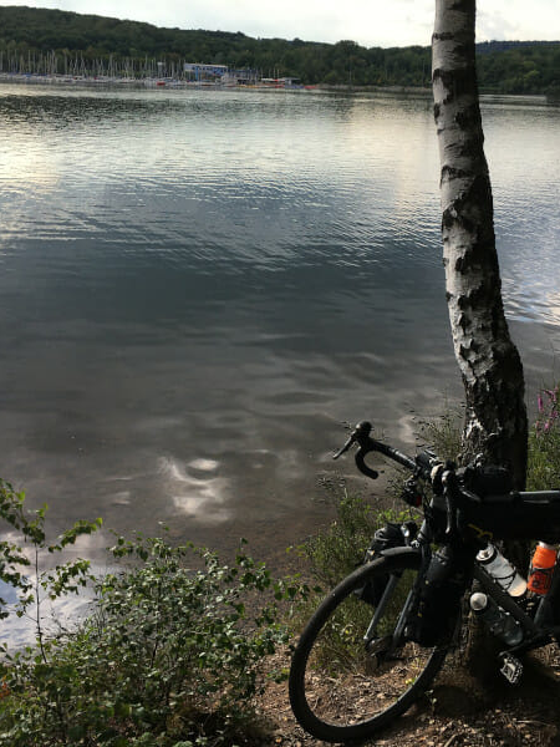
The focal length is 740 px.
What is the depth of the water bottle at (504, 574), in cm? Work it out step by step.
Edge pixels: (480, 550), (523, 594)
True span ≈ 32.0 cm
Apparent span = √((523 - 480)² + (594 - 550)²) = 62 px
Depth = focal length × true span / apparent span = 740 × 32.0 / 62 = 381.9 cm
